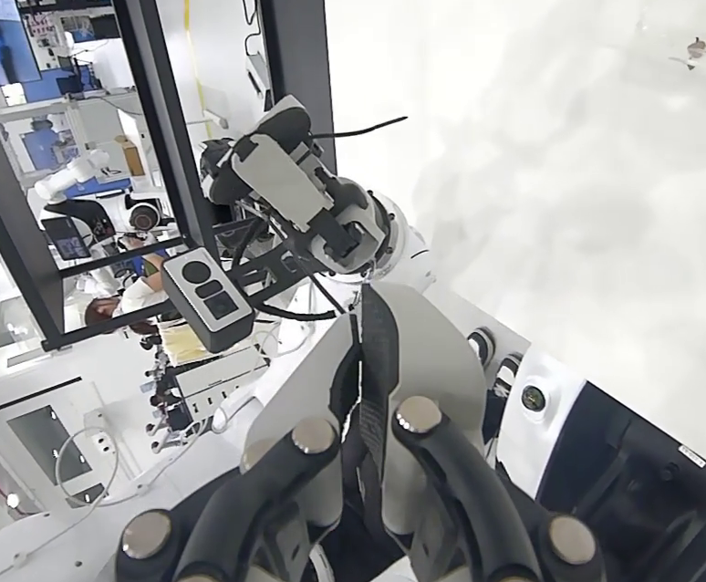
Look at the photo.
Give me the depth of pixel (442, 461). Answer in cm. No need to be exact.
7 cm
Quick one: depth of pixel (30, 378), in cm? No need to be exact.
432 cm
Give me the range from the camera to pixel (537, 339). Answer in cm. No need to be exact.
40 cm
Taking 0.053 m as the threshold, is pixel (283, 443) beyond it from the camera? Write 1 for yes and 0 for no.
1
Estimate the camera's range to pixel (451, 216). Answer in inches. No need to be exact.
17 in
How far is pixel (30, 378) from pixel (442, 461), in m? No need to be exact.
5.35 m
